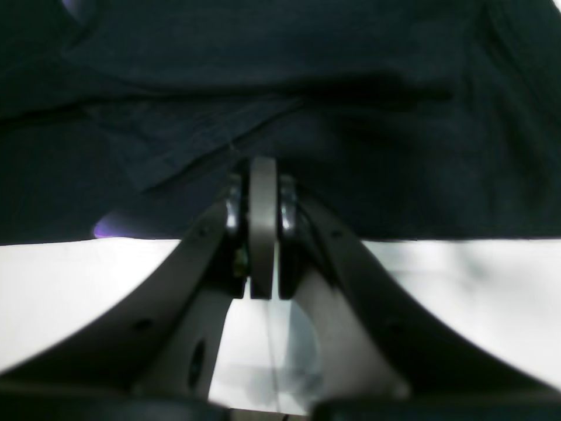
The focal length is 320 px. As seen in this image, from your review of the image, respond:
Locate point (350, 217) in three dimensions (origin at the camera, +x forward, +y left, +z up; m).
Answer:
(0.153, -0.033, -0.003)

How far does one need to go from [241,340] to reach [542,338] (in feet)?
0.478

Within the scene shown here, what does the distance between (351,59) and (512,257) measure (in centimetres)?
11.4

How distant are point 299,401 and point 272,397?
1.6cm

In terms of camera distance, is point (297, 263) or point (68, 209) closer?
point (297, 263)

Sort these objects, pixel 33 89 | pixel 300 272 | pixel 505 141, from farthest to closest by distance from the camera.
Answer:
pixel 33 89 > pixel 505 141 > pixel 300 272

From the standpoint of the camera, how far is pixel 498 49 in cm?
13.3

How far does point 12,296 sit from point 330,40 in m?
0.290

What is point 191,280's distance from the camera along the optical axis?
0.225ft

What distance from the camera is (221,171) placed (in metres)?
0.169

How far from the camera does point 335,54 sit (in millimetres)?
148

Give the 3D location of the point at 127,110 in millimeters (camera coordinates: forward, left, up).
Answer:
(180, 88, 57)

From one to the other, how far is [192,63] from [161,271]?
0.131 meters

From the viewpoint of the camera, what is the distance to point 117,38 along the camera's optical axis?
0.581 ft

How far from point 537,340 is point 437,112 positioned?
110 millimetres

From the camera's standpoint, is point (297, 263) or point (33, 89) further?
point (33, 89)

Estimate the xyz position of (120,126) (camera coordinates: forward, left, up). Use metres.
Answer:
(0.182, 0.093, 0.049)

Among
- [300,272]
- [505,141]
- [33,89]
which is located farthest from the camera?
[33,89]

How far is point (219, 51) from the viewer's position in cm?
16.2

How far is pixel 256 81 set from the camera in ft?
0.516

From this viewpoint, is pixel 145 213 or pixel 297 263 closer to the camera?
pixel 297 263

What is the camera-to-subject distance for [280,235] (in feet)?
0.310

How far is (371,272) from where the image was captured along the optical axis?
0.072m
